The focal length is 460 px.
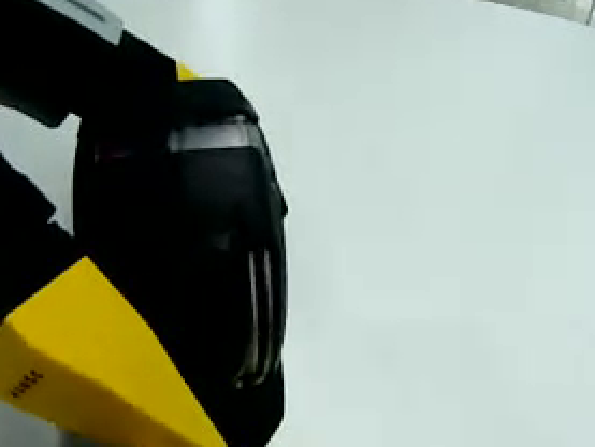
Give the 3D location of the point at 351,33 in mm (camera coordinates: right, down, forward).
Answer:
(49, -155, 352)

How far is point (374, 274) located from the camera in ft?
0.585

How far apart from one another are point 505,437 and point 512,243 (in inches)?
3.78

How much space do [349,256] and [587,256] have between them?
13.6 centimetres

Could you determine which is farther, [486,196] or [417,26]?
[417,26]

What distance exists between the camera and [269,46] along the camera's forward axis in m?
0.314

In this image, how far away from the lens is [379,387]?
14.4 cm

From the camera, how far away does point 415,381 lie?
14.7 centimetres

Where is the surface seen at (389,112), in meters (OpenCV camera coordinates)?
(0.057, -0.066, 0.266)

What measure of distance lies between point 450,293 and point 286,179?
0.292ft

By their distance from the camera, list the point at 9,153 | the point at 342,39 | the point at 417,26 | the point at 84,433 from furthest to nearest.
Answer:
the point at 417,26 → the point at 342,39 → the point at 9,153 → the point at 84,433

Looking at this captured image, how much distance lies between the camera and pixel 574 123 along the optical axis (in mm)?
311

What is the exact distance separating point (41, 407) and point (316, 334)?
0.348ft

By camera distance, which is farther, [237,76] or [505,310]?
[237,76]

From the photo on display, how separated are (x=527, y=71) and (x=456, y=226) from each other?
254 mm

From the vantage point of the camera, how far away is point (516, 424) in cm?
13.9

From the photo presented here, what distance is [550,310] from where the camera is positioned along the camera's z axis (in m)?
0.177

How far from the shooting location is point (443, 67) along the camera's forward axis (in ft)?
1.081

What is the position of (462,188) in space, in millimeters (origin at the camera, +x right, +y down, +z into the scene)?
(86, -19, 225)

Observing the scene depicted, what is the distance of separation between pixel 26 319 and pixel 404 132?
233mm

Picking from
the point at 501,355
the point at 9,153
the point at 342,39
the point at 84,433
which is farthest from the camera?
the point at 342,39

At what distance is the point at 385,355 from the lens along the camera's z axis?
153mm

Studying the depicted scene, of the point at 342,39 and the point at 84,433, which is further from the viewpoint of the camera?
the point at 342,39
